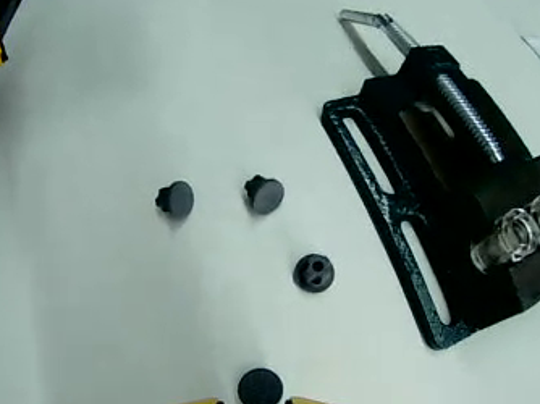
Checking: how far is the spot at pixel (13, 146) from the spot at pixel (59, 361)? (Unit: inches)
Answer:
6.7 in.
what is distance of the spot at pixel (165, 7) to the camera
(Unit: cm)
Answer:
27.5 cm.
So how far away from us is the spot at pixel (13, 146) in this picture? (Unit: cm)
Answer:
20.7 cm.
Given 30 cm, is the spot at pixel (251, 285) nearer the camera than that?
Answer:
Yes.
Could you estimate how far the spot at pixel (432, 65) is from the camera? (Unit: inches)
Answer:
6.6 in.
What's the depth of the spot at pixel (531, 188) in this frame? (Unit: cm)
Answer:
13.2 cm.
